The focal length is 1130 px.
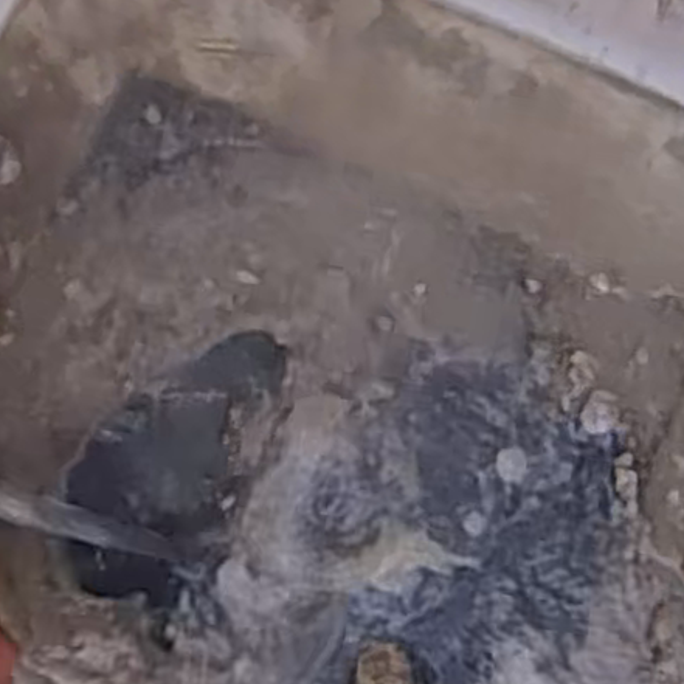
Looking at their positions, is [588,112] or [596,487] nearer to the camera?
[596,487]

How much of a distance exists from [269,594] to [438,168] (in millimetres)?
240

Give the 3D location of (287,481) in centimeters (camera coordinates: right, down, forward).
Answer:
(-2.6, 7.0, 56.1)

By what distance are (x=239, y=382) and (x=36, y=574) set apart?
0.447ft

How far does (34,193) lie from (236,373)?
0.146 meters

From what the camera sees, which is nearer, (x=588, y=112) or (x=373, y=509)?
(x=373, y=509)

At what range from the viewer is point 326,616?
54.6cm

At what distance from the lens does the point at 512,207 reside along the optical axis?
59.7 centimetres

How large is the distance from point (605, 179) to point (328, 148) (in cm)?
14.9

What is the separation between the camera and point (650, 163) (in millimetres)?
604

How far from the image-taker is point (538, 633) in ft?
1.771

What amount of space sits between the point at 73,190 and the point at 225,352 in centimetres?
12.2

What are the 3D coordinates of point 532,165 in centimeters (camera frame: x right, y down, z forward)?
(10.3, -9.4, 60.3)

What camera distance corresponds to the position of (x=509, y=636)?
540mm

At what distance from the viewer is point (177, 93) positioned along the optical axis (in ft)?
2.046

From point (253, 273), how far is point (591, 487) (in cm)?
20.4

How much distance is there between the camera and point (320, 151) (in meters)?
0.608

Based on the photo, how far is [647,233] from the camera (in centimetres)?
59.1

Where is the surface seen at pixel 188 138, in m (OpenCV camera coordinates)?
(-0.081, -0.108, 0.615)

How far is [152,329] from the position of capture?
58.5cm
